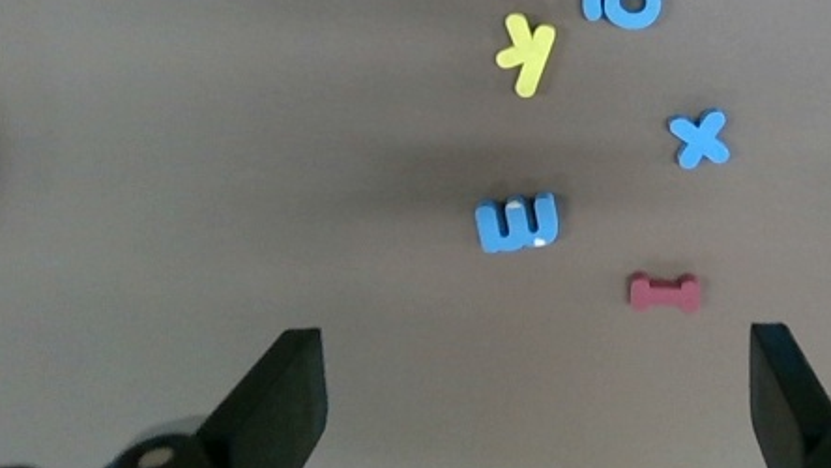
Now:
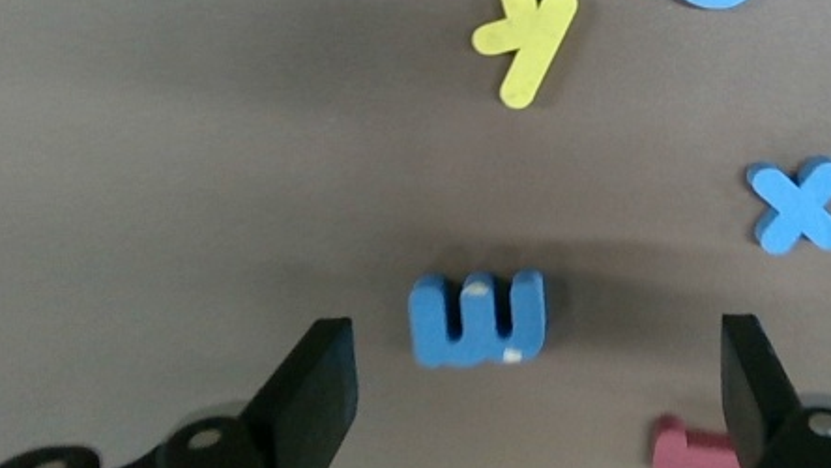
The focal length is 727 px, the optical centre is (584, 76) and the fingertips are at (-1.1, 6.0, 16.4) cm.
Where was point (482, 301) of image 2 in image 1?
[518, 211]
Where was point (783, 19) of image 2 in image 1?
[677, 30]
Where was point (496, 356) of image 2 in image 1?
[530, 243]
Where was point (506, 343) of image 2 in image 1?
[535, 235]
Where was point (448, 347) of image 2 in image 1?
[501, 240]
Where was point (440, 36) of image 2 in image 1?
[477, 57]
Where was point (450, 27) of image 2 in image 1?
[482, 52]
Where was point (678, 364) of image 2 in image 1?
[641, 237]
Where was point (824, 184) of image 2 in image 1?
[713, 125]
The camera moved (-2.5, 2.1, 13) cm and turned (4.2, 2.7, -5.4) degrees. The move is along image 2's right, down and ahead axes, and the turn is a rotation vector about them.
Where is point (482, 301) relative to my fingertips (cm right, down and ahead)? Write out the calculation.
Match in image 1: (518, 211)
Lens distortion: small
With the camera's turn undone = (518, 211) rotated by (-4.2, -2.7, 5.4) degrees = (467, 259)
Shift in y = 259 − 301 = -42 px
Pixels from centre = 259 − 76 = 183 px
Depth = (focal length × move down − pixels from centre × move ahead) ÷ shift = (727 × 2.1 − 183 × 13) ÷ (-42) = (1526.7 − 2379) ÷ (-42) = -852.3 ÷ (-42) = 20.3 cm
Right of the camera = (x − centre x) × depth ÷ focal length = (482 − 584) × 20.3 ÷ 727 = -2.8 cm
Down from the camera = (y − centre y) × depth ÷ focal length = (301 − 76) × 20.3 ÷ 727 = 6.3 cm
From the fingertips = (right, down, depth) − fingertips = (-2.8, 6.3, 20.3) − (-1.1, 6.0, 16.4) = (-1.7, 0.3, 3.9) cm
If I closed now, would that point be between the fingertips? no
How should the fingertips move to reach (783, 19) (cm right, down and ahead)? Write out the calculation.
Match in image 1: (677, 30)
Lens distortion: small
With the camera's turn undone = (677, 30) rotated by (-4.2, -2.7, 5.4) degrees = (644, 91)
Shift in x = 644 − 783 = -139 px
Pixels from centre = 644 − 584 = 60 px
Depth = (focal length × move right − pixels from centre × move ahead) ÷ shift = (727 × (-2.5) − 60 × 13) ÷ (-139) = (-1817.5 − 780) ÷ (-139) = -2597.5 ÷ (-139) = 18.7 cm
Right of the camera = (x − centre x) × depth ÷ focal length = (783 − 584) × 18.7 ÷ 727 = 5.1 cm
Down from the camera = (y − centre y) × depth ÷ focal length = (19 − 76) × 18.7 ÷ 727 = -1.5 cm
From the fingertips = (right, down, depth) − fingertips = (5.1, -1.5, 18.7) − (-1.1, 6.0, 16.4) = (6.2, -7.5, 2.3) cm
If I closed now, would that point be between the fingertips? no
